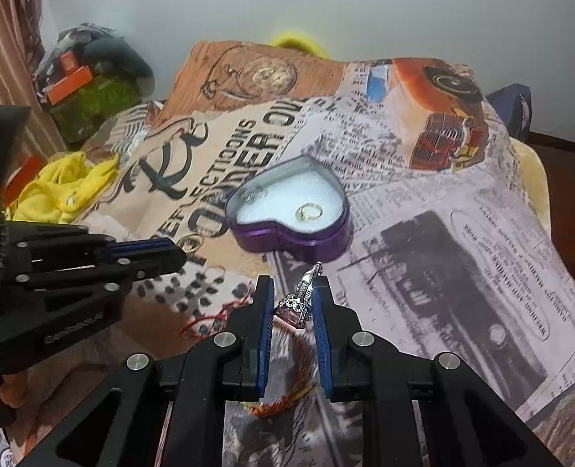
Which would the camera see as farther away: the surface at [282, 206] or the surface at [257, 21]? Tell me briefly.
That would be the surface at [257, 21].
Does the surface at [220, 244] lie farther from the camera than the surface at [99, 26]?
no
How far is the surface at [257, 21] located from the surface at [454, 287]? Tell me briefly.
Best guess: 145.6 centimetres.
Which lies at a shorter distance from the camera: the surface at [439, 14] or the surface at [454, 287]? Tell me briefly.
Looks like the surface at [454, 287].
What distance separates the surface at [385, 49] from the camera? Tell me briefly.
Looks like 108.3 centimetres.
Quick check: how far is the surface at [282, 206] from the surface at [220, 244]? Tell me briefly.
Just about 6.5 centimetres.
